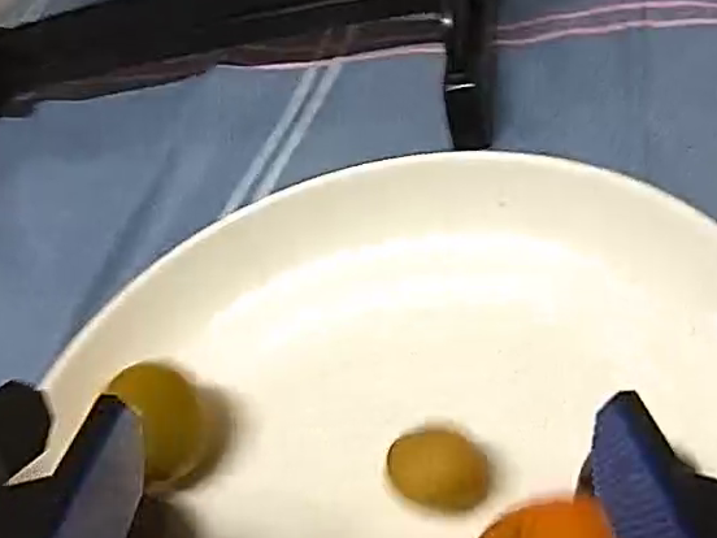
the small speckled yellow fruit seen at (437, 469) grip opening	1.1 inches
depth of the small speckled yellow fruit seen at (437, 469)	8.1 inches
